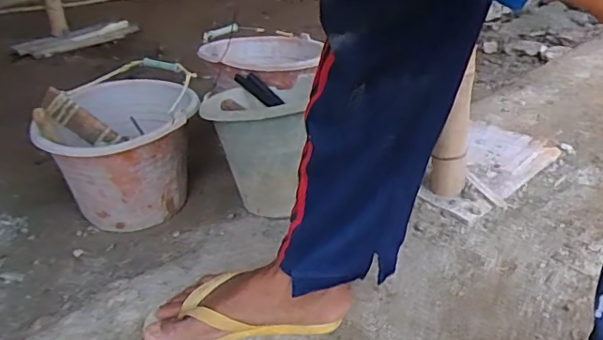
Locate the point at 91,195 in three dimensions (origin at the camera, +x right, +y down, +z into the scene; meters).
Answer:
(-0.361, 0.044, 0.933)

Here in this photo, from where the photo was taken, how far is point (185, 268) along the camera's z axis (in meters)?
0.816

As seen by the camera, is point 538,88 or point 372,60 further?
point 538,88

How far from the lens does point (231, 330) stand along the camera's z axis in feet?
2.162

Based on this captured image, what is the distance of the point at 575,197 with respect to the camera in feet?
3.105

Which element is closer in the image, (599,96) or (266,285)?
(266,285)

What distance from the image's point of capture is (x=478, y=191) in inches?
36.95

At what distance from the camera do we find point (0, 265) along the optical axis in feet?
3.217

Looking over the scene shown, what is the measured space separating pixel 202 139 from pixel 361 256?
0.552m

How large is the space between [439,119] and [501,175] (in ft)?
1.539

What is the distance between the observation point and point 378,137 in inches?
20.68

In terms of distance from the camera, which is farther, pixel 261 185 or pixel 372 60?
pixel 261 185

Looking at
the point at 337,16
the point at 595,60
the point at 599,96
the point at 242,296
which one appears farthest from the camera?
the point at 595,60

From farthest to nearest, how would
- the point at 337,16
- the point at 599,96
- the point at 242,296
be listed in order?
the point at 599,96, the point at 242,296, the point at 337,16

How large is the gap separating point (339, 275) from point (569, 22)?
6.061 feet

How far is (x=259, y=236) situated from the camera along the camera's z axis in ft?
2.833

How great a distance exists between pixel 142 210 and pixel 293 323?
419mm

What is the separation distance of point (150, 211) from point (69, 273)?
165 millimetres

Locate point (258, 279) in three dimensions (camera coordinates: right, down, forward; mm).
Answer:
(-51, 131, 650)

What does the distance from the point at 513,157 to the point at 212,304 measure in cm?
64.0

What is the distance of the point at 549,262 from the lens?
0.798 m

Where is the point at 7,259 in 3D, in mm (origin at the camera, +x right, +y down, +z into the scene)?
(-537, 164, 990)

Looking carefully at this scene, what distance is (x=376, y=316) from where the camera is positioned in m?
0.711
